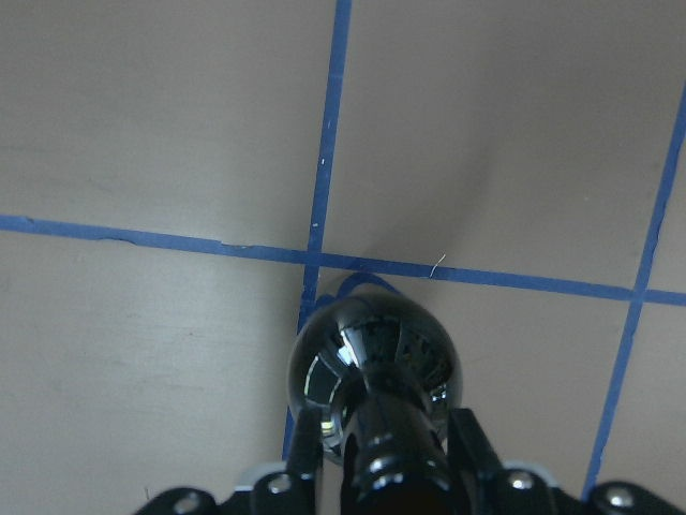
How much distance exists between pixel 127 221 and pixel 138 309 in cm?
6.2

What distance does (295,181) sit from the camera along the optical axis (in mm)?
337

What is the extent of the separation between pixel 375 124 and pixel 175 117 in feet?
0.433

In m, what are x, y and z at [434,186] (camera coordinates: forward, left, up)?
(0.343, -0.060, 0.049)

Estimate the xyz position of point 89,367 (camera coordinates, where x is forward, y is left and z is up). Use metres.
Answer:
(0.355, 0.185, -0.080)

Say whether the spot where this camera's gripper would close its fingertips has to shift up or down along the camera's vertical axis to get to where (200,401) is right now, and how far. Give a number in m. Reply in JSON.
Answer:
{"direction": "down", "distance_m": 0.048}

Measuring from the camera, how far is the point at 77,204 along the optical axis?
332 mm

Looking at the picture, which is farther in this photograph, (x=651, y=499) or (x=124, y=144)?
(x=124, y=144)

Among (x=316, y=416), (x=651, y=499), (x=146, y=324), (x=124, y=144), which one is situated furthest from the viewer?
(x=146, y=324)

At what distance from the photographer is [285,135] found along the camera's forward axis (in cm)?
33.0

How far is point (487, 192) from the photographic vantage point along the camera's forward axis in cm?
34.6

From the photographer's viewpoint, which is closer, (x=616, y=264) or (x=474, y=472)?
(x=474, y=472)

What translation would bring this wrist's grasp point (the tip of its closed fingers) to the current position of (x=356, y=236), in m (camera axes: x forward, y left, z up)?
(0.186, 0.006, 0.072)

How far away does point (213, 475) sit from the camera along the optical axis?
37.7 cm

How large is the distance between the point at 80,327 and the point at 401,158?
253 millimetres

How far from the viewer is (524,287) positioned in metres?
0.361

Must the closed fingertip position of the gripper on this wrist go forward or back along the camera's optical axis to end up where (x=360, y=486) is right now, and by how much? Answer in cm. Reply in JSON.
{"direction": "back", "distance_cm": 5.0}

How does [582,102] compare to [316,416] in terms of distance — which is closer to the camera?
[316,416]

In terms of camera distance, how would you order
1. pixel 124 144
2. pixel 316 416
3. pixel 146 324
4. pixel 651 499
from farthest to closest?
pixel 146 324 → pixel 124 144 → pixel 316 416 → pixel 651 499

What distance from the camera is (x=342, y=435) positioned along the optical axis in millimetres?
164

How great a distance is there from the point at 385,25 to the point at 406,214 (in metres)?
0.124

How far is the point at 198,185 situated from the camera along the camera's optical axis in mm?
334

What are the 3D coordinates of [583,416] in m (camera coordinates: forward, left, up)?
(0.384, -0.183, -0.124)

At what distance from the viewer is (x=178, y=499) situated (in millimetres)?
104

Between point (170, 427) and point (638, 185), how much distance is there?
15.00 inches

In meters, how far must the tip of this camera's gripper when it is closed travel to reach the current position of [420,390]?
0.020

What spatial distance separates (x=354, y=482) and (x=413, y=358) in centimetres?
7.4
